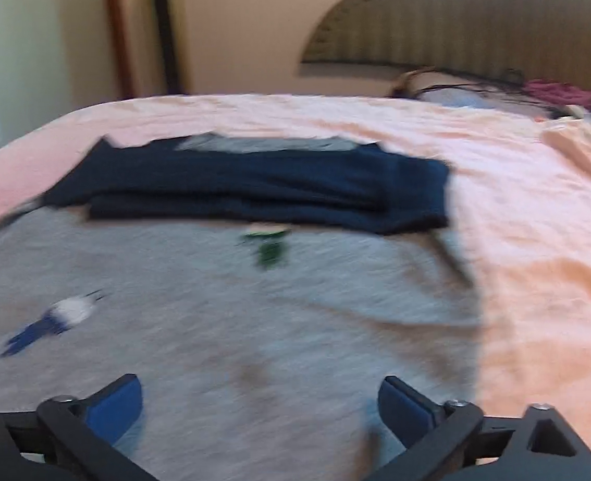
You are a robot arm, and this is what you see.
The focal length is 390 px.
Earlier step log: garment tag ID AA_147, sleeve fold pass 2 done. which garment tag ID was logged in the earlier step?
AA_147
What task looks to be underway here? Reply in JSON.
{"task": "folding a garment on a bed", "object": "grey garment with navy sleeves", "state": "sleeves folded across the body"}
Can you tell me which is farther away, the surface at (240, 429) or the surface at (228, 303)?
The surface at (228, 303)
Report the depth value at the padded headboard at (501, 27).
Approx. 110 cm
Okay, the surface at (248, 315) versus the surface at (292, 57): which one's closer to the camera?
The surface at (248, 315)
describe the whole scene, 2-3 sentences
A grey garment is spread on a bed with a pale peach cover, its navy sleeves laid across the far end. Two dark gripper fingers with blue pads reach in from the bottom corners. Behind the bed are a curved headboard, a plain wall and, on the right, some cables and a dark pink cloth, all a bit blurry.
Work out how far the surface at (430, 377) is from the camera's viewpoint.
Approx. 16 cm
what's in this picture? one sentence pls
A grey garment with dark navy sleeves folded across it lies on a peach-coloured bedspread, with two blue-padded gripper fingers in the foreground.
